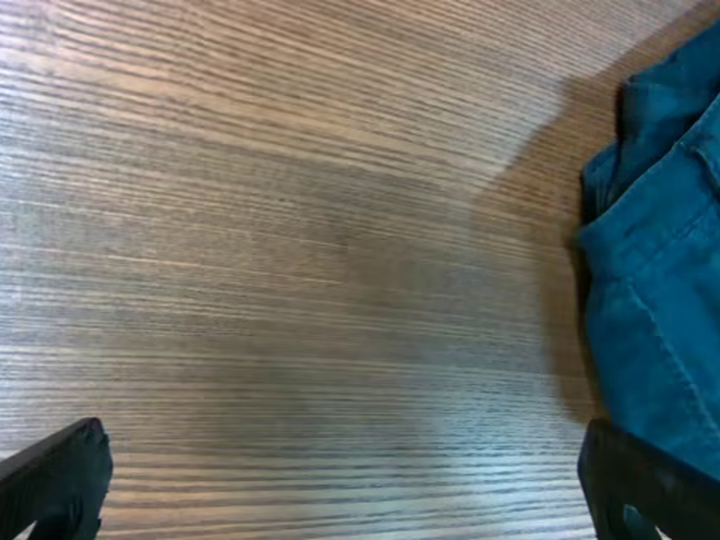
Measured from the camera, the dark blue garment @ 708,285 is 10.7 inches away.
Measured from the camera, the spot at pixel 633,92 is 9.2 inches away.
Measured from the camera, the spot at pixel 554,246 is 9.4 inches away.
Measured from the camera, the spot at pixel 585,102 is 9.0 inches away.
Measured from the camera, the spot at pixel 444,83 is 7.9 inches away.
Measured from the camera, the spot at pixel 195,350 is 7.3 inches away.
